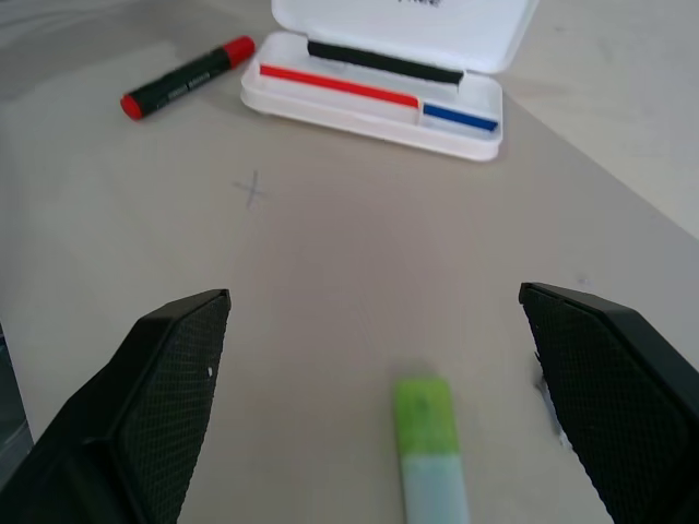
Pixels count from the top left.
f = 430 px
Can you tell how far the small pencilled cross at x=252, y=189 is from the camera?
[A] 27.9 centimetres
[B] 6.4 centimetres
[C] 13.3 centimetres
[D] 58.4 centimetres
A
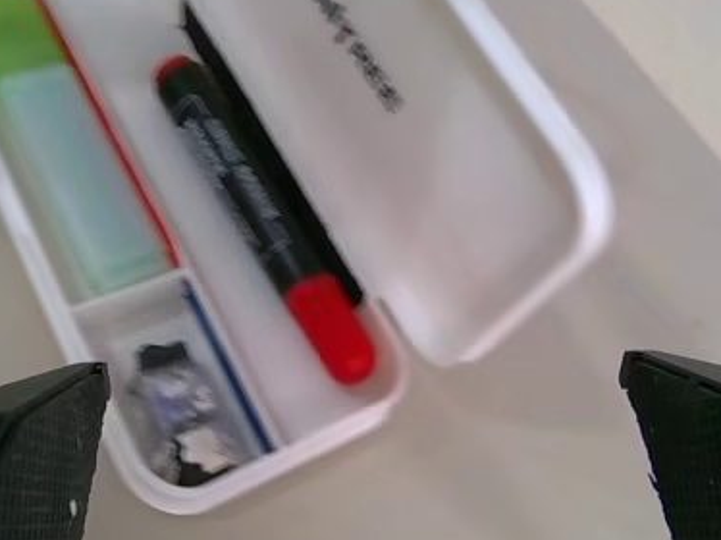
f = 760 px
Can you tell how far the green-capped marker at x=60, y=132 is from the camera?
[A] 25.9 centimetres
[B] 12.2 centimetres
A
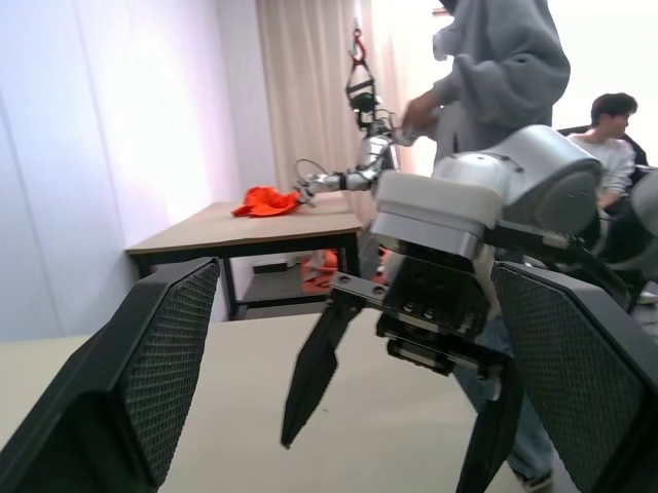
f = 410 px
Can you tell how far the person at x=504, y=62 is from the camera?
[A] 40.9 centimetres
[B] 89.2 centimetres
B
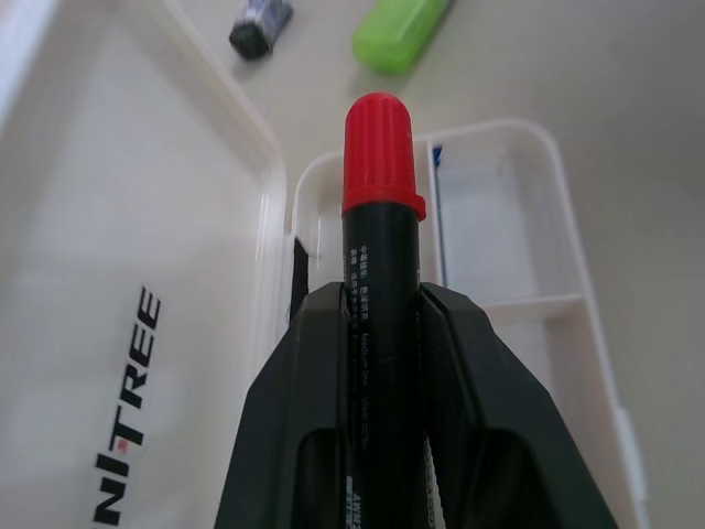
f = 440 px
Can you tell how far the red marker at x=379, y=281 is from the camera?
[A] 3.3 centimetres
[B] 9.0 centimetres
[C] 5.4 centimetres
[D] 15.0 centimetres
B
